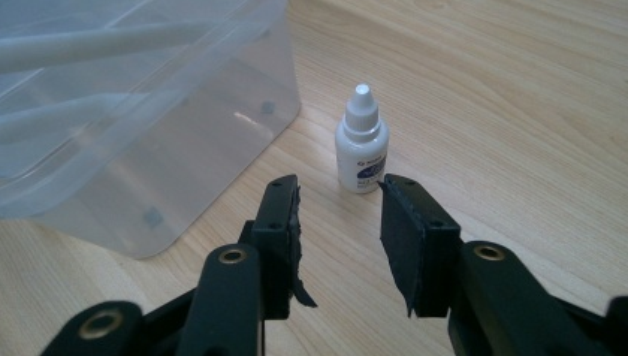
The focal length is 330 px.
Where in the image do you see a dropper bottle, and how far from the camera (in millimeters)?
(361, 141), 173 millimeters

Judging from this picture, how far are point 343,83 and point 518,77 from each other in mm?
136

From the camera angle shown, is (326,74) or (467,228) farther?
(326,74)

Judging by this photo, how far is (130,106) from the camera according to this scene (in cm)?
13.8

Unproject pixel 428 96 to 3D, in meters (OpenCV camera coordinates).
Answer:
(0.089, -0.063, 0.252)

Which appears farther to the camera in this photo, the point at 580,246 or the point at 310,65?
the point at 310,65

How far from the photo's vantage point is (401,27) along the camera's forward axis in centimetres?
29.1

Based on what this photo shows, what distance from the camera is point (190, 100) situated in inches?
6.32

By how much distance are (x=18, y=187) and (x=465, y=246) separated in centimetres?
15.4

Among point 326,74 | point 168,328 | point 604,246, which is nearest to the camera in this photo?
point 168,328

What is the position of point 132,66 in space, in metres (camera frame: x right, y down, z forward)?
(-0.171, -0.105, 0.304)

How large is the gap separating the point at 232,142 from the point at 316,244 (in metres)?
0.084

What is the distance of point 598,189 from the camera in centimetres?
20.5

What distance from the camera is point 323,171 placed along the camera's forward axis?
23.0 centimetres

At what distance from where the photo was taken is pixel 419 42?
11.02 inches

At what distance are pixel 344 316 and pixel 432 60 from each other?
212mm

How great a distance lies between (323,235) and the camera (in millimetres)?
208

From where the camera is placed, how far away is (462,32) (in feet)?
0.918
